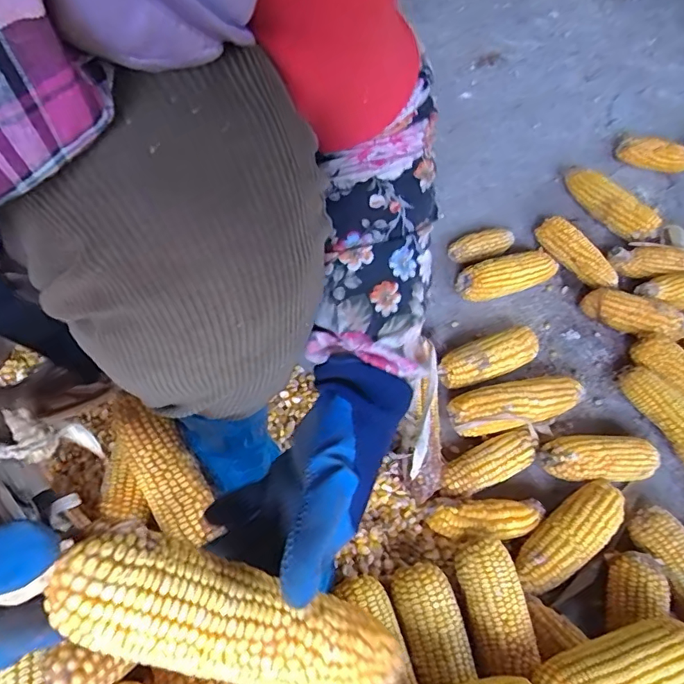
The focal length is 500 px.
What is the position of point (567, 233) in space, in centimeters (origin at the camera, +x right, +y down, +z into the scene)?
(34.9, -16.8, 77.4)

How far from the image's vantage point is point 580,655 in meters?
0.438

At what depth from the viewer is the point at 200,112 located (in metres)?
0.167

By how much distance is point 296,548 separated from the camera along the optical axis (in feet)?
0.856

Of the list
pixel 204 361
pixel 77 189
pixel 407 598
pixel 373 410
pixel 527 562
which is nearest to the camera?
pixel 77 189

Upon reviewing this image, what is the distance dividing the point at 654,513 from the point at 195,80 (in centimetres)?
62.2

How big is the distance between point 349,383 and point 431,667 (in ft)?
0.951

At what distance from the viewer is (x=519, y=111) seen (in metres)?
1.003

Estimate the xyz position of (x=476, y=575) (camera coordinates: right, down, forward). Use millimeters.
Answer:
(131, 227, 486)

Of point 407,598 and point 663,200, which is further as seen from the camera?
point 663,200

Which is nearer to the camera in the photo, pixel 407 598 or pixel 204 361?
pixel 204 361

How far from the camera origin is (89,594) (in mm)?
236

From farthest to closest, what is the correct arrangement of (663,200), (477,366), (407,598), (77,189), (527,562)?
(663,200) → (477,366) → (527,562) → (407,598) → (77,189)

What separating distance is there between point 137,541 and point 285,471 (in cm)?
12.4

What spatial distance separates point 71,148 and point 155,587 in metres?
0.207

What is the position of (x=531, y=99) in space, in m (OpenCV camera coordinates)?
(0.387, -0.495, 1.020)

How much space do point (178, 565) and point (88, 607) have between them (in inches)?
1.72

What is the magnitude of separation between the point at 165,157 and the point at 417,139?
213mm

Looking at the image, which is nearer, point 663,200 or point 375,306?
point 375,306

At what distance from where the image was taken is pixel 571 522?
0.539 metres

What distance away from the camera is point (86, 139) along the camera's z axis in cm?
14.7

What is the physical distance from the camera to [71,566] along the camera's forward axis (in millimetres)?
240

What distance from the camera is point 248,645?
0.856ft
